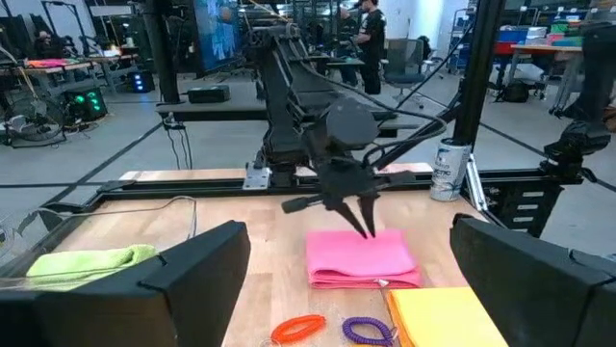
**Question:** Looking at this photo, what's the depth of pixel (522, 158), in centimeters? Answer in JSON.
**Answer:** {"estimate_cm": 247}

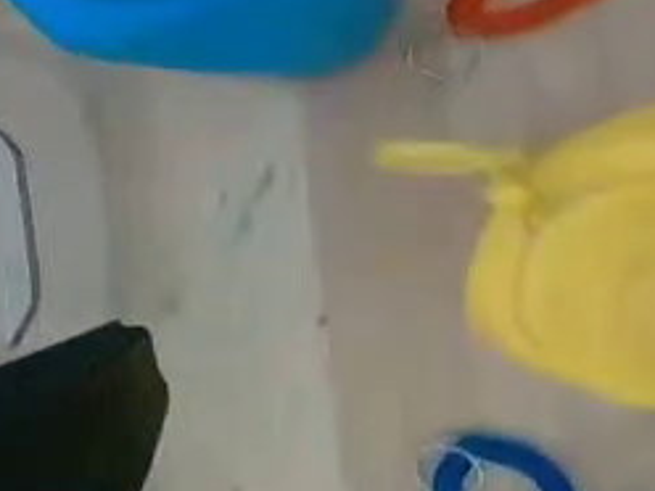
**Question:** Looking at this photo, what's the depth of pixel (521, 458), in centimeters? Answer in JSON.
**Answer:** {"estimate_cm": 30}

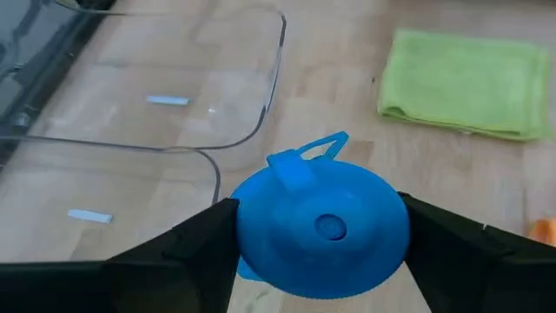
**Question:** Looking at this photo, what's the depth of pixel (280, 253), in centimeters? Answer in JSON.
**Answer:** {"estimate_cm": 8}

